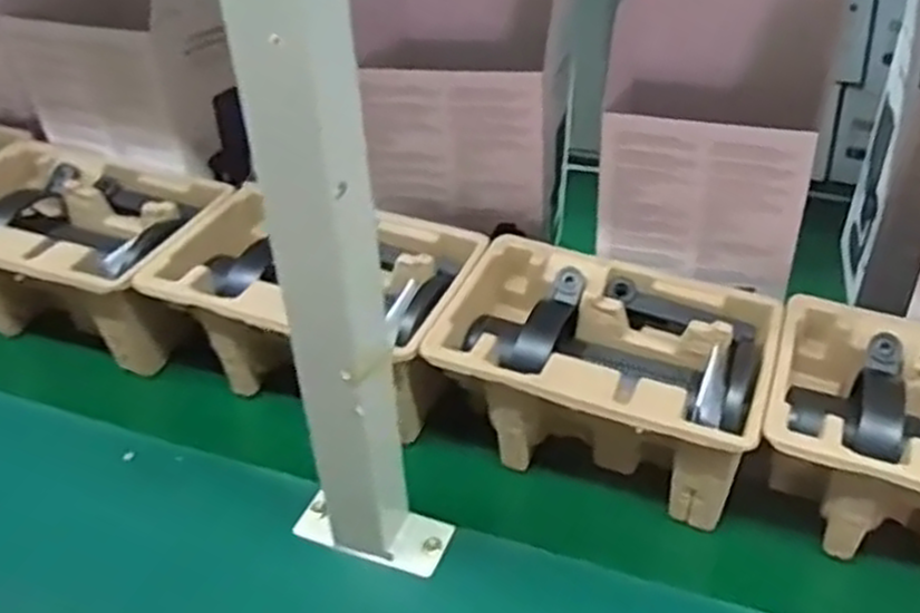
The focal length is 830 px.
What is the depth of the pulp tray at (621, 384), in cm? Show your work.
Endpoints: (430, 330), (760, 435)
True span ≈ 25.2 cm
Span in pixels = √((760 − 430)² + (435 − 330)²) = 346 px
Depth = focal length × true span ÷ span in pixels = 830 × 25.2 ÷ 346 = 60.5 cm
